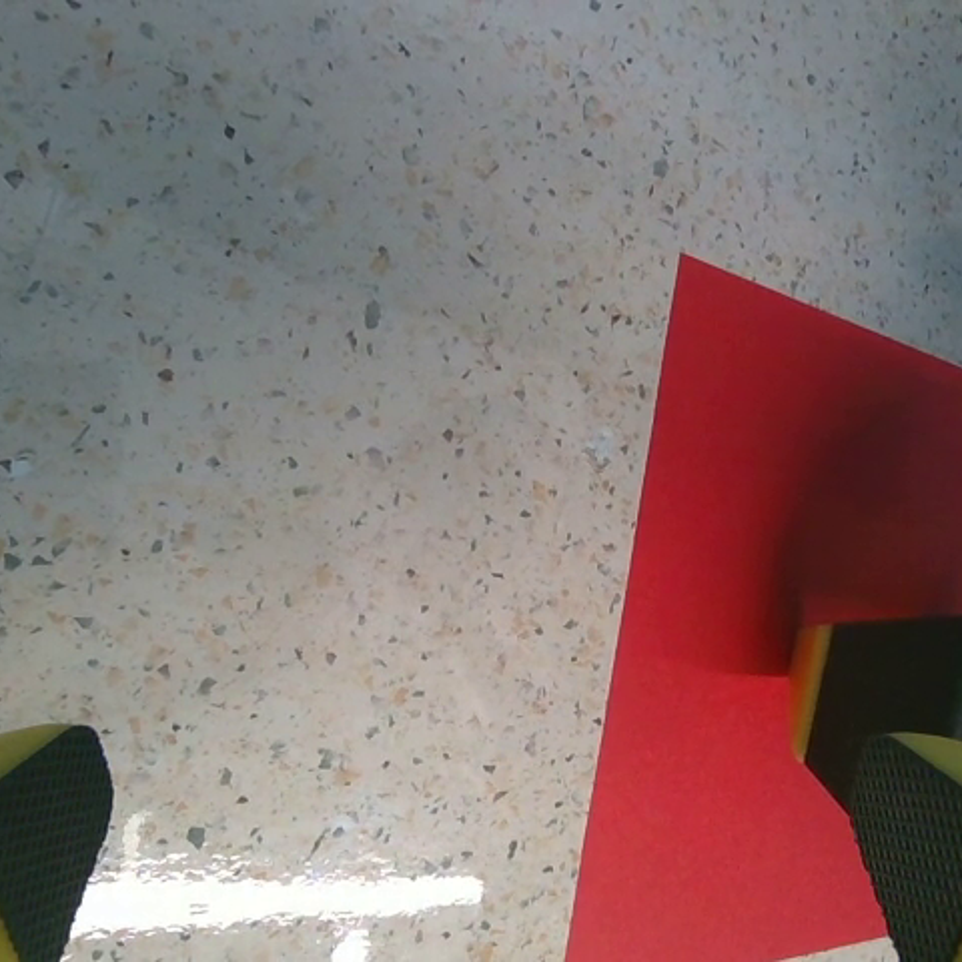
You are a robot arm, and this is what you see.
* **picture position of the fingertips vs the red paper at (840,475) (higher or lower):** Lower.
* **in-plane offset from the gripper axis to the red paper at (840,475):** Right 10.6 centimetres and down 3.0 centimetres.
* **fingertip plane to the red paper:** 14.0 centimetres.
